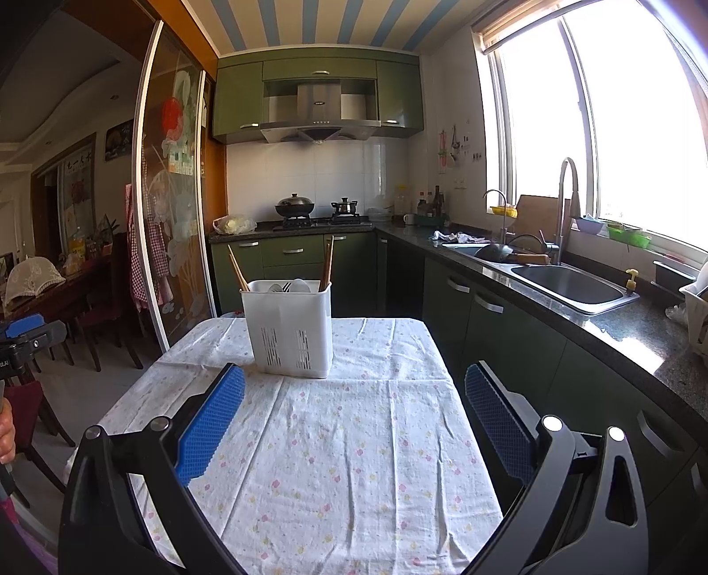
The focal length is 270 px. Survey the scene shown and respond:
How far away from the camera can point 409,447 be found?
0.305 metres

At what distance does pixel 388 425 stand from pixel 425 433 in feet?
0.172

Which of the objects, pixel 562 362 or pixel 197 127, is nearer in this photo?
pixel 562 362

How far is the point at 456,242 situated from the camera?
1275mm

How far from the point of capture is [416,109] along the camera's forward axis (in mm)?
1919

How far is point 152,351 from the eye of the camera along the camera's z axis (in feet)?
5.790

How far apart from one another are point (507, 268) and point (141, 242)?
150.2 centimetres

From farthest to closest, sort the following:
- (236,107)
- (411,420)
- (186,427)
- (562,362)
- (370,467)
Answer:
(236,107) → (562,362) → (411,420) → (370,467) → (186,427)

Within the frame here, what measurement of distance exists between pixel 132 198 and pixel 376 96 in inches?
76.93

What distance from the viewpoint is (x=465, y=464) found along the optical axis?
10.46 inches

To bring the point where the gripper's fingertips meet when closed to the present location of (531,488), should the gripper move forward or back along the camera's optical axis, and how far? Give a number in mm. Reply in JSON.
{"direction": "back", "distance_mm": 88}

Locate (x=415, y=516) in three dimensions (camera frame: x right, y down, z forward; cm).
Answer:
(6.7, 23.6, 20.8)

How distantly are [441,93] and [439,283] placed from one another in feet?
5.646

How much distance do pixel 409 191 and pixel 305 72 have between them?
1.477 meters

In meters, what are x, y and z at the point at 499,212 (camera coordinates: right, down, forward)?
(0.867, -0.470, 1.381)

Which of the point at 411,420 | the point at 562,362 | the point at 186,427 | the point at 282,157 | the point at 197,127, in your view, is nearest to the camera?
the point at 186,427

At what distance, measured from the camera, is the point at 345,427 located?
347 millimetres

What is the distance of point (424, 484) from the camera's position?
24.7 centimetres

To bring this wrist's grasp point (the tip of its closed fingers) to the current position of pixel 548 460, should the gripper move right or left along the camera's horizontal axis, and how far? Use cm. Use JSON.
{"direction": "right", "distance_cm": 5.1}

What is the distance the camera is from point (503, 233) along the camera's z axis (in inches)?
46.77

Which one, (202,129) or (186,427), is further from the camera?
(202,129)

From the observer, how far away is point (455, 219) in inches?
74.12

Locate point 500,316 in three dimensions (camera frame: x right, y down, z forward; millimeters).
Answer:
(415, 67, 681)

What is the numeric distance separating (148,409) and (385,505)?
1.311ft

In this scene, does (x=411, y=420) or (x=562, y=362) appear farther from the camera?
(x=562, y=362)

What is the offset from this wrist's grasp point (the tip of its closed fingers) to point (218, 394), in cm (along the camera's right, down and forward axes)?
(-5.2, 0.2, -4.0)

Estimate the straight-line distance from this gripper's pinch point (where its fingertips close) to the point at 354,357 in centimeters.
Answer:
39.9
